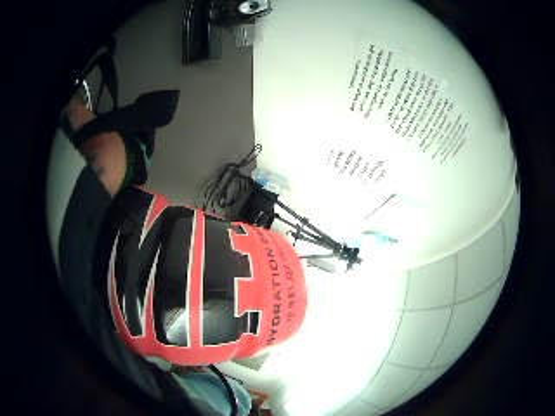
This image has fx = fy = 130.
Q1. Could you estimate how much farther the spot at (210, 141) is from the camera than the spot at (184, 151)? A rough figure will do. Reply in plain English.
A1. 2 in more distance.

Q2. Taking depth into account, what's the distance between the spot at (198, 163) and the spot at (182, 155)? A rough figure will do. Reply in plain English.
A2. My estimate is 2 in.

Q3. Can you tell how far the spot at (198, 163) is from the camera? A rough figure will do. Reply in plain English.
A3. About 12 in from the camera.

Q4. How far from the camera would you say the spot at (182, 155) is? A rough figure will do. Reply in plain English.
A4. The depth is 10 in.

Q5. How far is the spot at (184, 151) to the spot at (210, 141)? A rough figure will do. Reply in plain English.
A5. My estimate is 3 in.

Q6. the depth at the spot at (207, 130)? A rough figure will do. Reply in plain English.
A6. I'd estimate 11 in.

